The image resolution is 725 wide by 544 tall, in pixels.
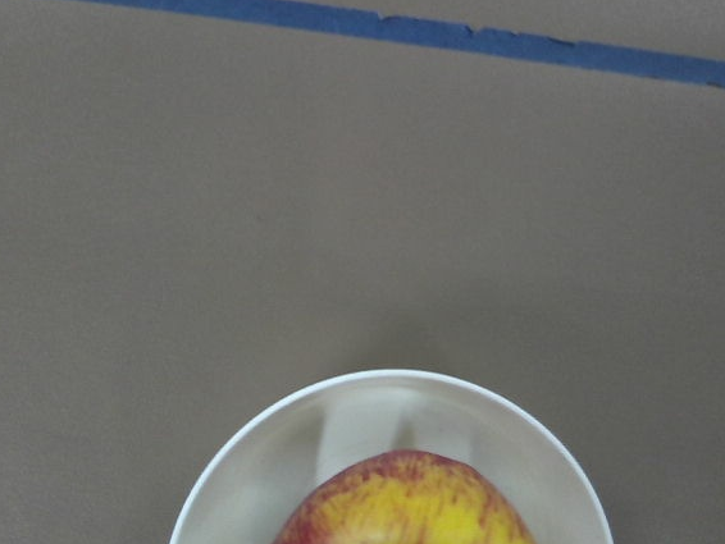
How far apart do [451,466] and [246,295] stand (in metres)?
0.09

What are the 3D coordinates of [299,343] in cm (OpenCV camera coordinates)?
(-2.2, 2.5, 20.6)

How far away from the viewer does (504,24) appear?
0.694 ft

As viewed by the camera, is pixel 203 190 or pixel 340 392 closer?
pixel 340 392

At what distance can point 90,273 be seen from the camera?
205 mm

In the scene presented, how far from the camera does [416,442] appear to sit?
19.0cm

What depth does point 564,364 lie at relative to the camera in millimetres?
208

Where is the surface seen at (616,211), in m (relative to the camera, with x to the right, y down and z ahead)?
(0.090, -0.021, 0.210)

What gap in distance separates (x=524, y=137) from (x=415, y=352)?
8.5 cm

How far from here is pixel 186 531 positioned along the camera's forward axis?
0.16 m

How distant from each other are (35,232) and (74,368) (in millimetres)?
49

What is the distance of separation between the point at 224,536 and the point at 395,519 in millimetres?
65

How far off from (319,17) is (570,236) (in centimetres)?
11.7

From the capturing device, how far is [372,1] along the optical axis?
210mm

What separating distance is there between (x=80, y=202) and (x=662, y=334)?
0.21 meters

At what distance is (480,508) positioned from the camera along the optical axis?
0.458ft

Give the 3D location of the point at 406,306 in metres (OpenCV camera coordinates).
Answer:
(0.015, 0.012, 0.207)

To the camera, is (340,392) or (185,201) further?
(185,201)

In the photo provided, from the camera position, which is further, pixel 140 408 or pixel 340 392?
pixel 140 408

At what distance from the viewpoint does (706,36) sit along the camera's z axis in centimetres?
21.4

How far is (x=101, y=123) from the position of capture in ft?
0.68
